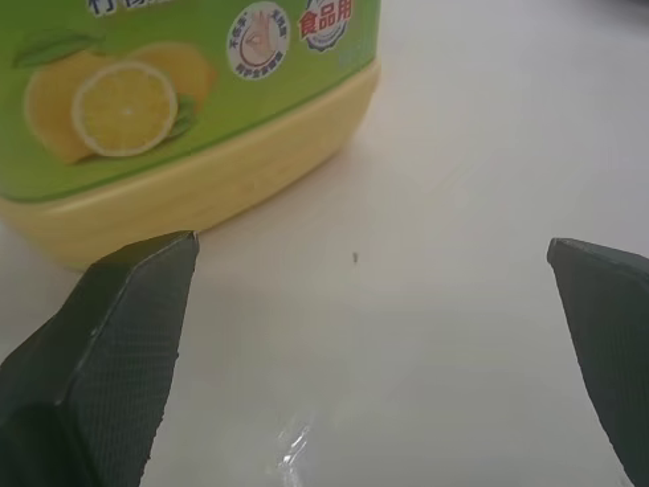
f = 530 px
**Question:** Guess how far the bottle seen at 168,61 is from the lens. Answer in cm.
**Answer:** 13.1 centimetres

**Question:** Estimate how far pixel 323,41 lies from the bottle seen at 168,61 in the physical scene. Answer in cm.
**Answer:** 5.3 centimetres

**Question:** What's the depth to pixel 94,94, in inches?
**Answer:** 4.9 inches

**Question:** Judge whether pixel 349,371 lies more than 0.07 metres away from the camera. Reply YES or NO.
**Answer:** YES

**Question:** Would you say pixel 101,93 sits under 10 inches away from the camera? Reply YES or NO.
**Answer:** YES

